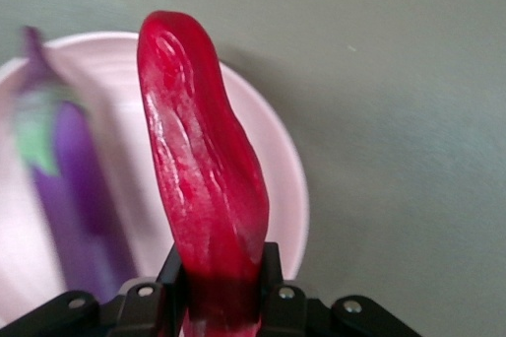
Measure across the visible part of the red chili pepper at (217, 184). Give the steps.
Real size ≈ 3.4 cm
Endpoints: (161, 195), (262, 177)
Apparent size = √((262 − 161)² + (195 − 177)²) = 103 px
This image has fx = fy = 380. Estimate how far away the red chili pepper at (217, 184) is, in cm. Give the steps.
Depth = focal length × real size ÷ apparent size = 380 × 3.4 ÷ 103 = 12.5 cm
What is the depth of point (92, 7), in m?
0.21
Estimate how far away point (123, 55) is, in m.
0.20
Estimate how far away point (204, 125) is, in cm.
11.8
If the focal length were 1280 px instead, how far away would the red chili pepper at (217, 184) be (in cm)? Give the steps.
Depth = focal length × real size ÷ apparent size = 1280 × 3.4 ÷ 103 = 42.3 cm
